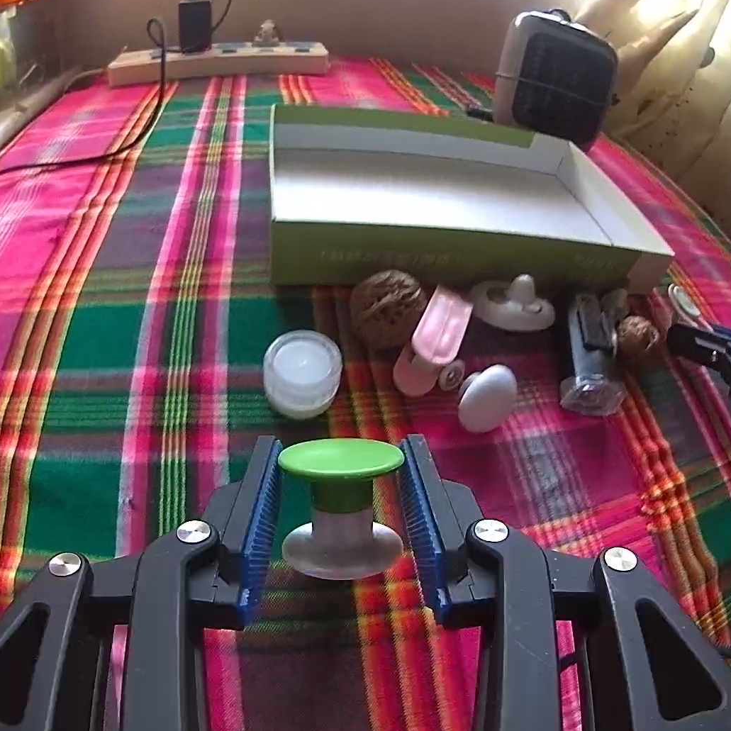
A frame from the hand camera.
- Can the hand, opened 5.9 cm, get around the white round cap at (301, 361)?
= yes
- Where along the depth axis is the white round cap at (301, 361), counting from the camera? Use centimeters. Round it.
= 15
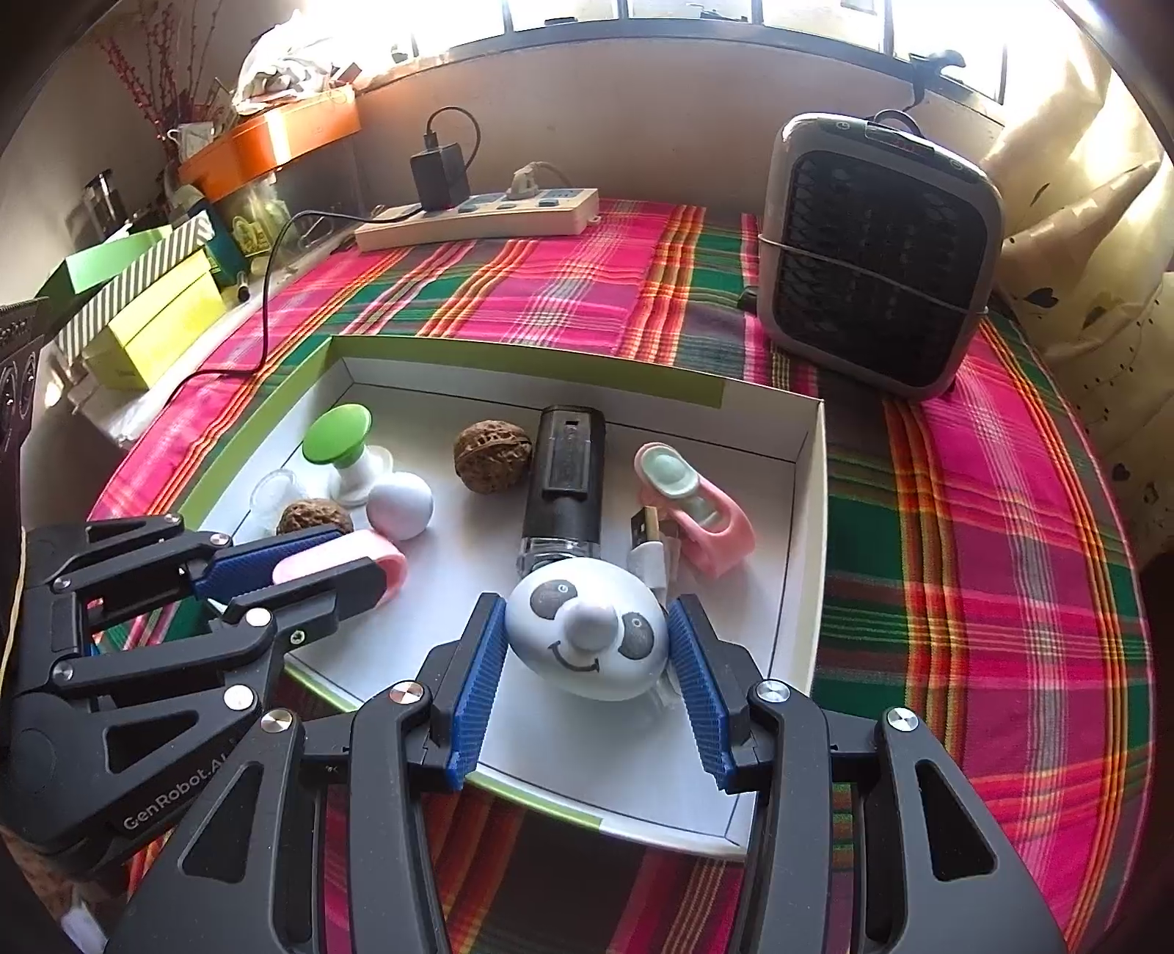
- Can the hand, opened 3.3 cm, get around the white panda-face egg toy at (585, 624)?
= no
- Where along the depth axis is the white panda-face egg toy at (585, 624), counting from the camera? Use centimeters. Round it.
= 10
